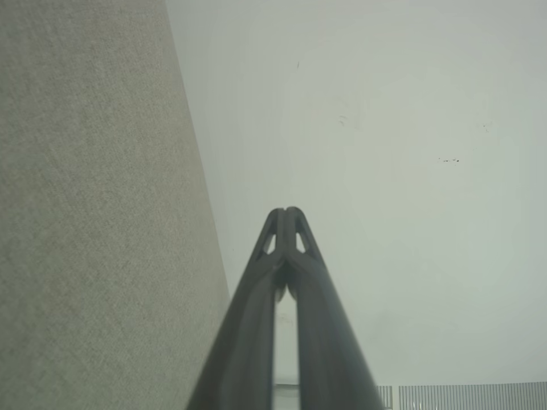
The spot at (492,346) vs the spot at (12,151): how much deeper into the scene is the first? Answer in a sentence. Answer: Depth-wise, the spot at (492,346) exceeds the spot at (12,151) by 714 mm.
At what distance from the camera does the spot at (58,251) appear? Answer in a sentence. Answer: Relative to the camera, the spot at (58,251) sits at a depth of 168 mm.
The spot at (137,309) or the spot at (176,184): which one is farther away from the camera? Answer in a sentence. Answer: When the spot at (137,309) and the spot at (176,184) are compared by camera distance, the farther is the spot at (176,184).
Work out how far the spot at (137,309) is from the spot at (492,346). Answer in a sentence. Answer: The spot at (137,309) and the spot at (492,346) sit about 1101 mm from each other.
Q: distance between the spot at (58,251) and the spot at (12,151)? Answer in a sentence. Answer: The straight-line distance between the spot at (58,251) and the spot at (12,151) is 60 mm.
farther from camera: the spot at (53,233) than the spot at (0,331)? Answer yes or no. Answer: Yes.
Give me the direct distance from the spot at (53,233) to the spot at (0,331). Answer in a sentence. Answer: Between the spot at (53,233) and the spot at (0,331), the distance is 52 mm.
